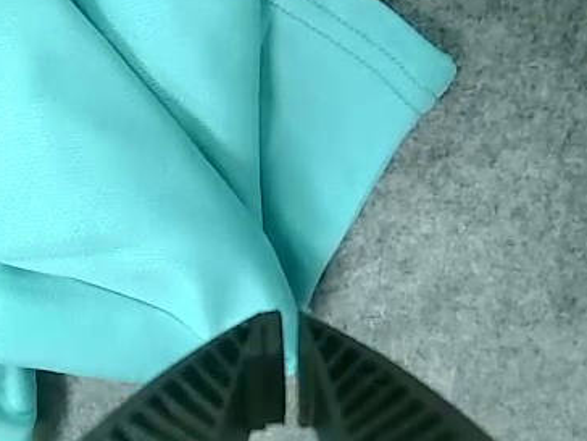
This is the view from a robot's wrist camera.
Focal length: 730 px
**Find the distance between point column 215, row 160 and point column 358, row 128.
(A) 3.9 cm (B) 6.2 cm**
(A) 3.9 cm

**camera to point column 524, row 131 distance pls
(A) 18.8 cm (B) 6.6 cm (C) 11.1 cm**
(A) 18.8 cm

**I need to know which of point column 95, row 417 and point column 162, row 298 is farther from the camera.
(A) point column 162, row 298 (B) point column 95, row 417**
(B) point column 95, row 417

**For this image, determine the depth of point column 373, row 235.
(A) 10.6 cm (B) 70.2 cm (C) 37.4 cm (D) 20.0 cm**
(D) 20.0 cm

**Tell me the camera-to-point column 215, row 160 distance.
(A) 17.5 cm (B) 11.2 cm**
(A) 17.5 cm

